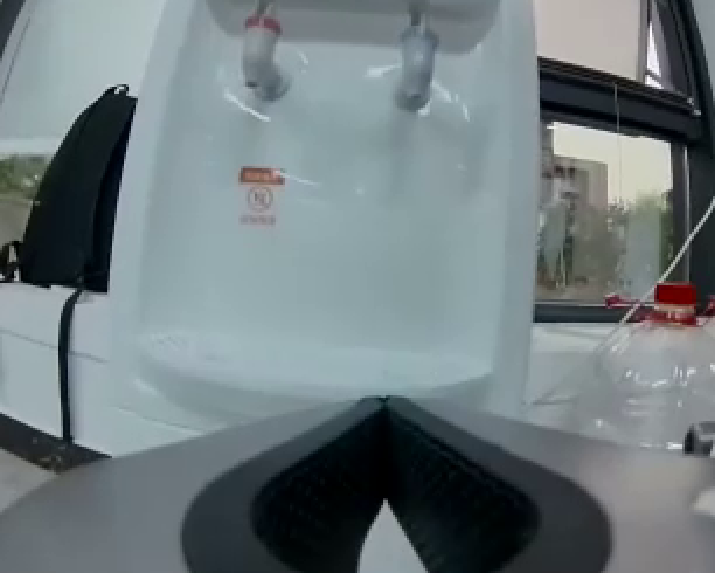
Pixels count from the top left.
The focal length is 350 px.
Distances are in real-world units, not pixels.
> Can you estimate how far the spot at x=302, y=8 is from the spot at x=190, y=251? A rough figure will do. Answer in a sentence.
The direct distance between the spot at x=190, y=251 and the spot at x=302, y=8 works out to 21 cm.
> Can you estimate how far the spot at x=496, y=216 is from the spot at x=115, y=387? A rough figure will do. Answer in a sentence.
The direct distance between the spot at x=115, y=387 and the spot at x=496, y=216 works out to 30 cm.
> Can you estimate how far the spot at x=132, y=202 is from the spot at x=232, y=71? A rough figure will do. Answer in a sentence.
The direct distance between the spot at x=232, y=71 and the spot at x=132, y=202 works out to 13 cm.
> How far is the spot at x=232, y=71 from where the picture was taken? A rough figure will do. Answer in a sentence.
From the lens, the spot at x=232, y=71 is about 24 cm away.
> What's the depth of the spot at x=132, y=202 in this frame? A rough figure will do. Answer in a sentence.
In camera coordinates, the spot at x=132, y=202 has a depth of 22 cm.
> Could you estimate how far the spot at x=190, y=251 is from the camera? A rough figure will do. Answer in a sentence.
The z-distance from the camera to the spot at x=190, y=251 is 25 cm.
